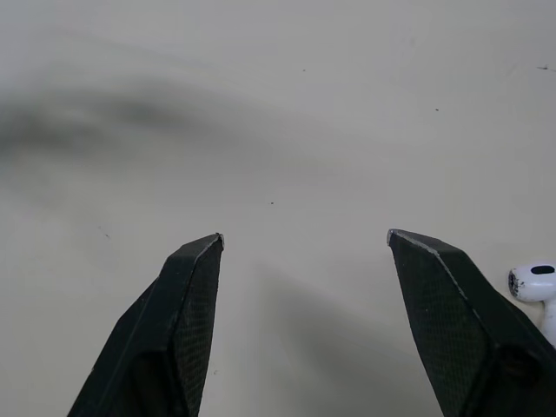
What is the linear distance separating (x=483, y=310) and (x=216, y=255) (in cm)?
6.4

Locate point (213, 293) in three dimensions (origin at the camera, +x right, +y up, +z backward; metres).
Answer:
(-0.017, -0.022, -0.088)

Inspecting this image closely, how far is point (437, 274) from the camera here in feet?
0.24

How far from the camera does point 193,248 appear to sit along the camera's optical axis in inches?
3.25

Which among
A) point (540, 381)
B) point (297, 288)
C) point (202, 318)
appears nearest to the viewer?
point (540, 381)

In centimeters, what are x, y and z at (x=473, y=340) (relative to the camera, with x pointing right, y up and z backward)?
(3.6, -2.4, -6.2)

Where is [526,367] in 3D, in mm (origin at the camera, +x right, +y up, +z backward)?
(41, -27, -56)

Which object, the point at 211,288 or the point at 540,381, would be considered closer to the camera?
the point at 540,381

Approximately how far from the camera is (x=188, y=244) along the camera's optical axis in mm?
88

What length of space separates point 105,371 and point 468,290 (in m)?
0.07

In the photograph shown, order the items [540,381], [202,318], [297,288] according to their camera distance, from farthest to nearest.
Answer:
1. [297,288]
2. [202,318]
3. [540,381]

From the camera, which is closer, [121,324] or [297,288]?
[121,324]

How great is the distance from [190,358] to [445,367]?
2.08 inches

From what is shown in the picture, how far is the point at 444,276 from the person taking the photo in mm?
70

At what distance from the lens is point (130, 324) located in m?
0.06

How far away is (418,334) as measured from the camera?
8.4 centimetres

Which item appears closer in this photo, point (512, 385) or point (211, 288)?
point (512, 385)

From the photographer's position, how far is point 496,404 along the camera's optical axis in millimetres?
59

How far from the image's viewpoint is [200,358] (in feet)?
0.24

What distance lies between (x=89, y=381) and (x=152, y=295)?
17 mm

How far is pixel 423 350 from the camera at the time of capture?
8.0cm
